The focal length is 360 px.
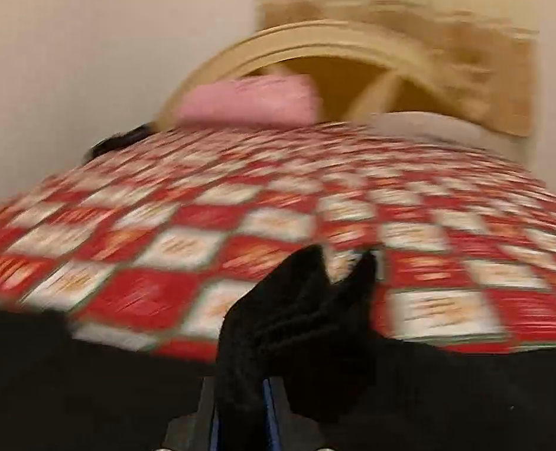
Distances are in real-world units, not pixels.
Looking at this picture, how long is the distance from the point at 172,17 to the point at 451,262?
79.49 inches

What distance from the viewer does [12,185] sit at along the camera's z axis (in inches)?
57.71

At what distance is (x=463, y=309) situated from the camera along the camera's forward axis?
26.9 centimetres

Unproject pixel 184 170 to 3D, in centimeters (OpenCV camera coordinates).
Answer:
(-20.5, -12.6, 79.0)

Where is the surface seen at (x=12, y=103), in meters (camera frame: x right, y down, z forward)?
(-1.284, -0.688, 1.401)

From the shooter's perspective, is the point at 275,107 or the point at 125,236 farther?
the point at 275,107

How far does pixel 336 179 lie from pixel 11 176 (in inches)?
63.35

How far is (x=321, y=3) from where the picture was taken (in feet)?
5.35

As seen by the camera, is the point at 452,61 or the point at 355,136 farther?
the point at 452,61

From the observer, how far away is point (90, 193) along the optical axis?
25.62 inches

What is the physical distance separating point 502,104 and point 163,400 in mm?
2009

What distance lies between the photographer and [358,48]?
1.65m

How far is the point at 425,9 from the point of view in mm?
1555

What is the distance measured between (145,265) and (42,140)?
70.74 inches

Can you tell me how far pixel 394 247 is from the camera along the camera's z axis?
16.35 inches

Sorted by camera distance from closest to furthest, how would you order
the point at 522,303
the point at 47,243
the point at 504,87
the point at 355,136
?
the point at 522,303 → the point at 47,243 → the point at 355,136 → the point at 504,87

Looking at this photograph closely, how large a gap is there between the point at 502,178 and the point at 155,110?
5.814 ft

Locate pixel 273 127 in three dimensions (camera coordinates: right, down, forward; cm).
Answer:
(-1.1, -40.3, 145.3)

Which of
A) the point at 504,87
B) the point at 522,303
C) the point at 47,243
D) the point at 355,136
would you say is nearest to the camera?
the point at 522,303

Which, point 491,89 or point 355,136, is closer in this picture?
point 355,136

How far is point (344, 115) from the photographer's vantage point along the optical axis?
177.4cm

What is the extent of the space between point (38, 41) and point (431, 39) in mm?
2044

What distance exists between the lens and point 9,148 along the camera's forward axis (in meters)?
1.43
